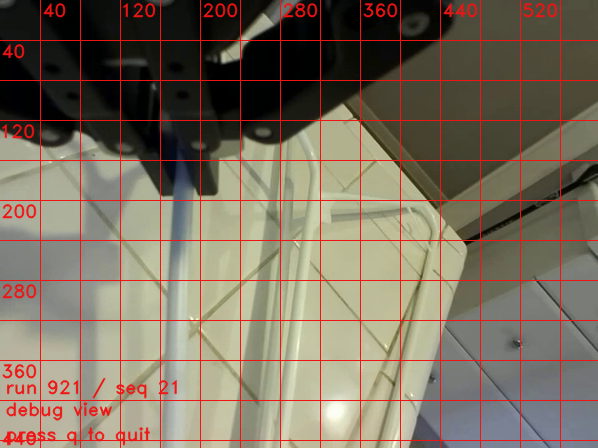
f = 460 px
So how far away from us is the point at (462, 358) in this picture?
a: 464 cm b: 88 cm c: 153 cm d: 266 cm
c
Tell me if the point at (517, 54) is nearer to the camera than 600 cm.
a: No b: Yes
b
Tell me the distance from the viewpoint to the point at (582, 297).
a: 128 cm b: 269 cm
a
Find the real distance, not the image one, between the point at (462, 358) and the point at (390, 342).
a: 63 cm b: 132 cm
b
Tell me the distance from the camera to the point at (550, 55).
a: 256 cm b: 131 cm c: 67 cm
a
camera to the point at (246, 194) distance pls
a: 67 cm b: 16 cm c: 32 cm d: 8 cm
c
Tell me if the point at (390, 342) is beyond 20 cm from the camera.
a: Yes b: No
a
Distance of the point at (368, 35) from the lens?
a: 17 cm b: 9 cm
b
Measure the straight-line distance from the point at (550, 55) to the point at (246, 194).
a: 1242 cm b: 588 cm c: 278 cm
c
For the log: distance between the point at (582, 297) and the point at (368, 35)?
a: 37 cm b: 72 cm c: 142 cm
c
